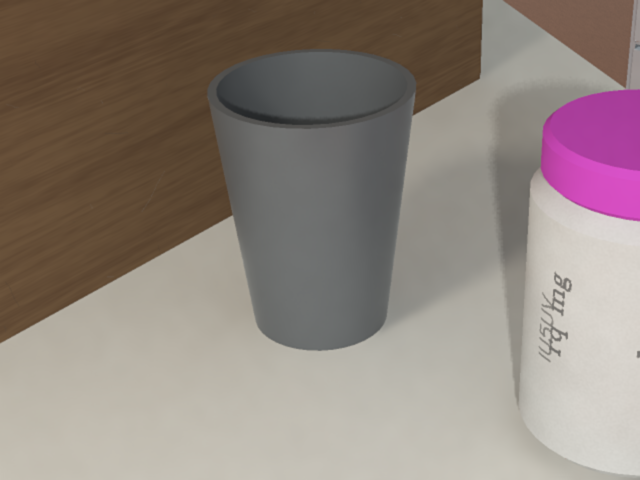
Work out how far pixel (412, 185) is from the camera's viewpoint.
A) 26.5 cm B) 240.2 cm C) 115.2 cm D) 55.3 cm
D
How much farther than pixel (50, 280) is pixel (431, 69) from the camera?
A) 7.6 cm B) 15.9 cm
B
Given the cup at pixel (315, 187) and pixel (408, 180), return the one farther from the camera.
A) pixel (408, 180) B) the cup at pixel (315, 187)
A
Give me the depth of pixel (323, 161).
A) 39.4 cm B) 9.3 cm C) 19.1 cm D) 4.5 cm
A
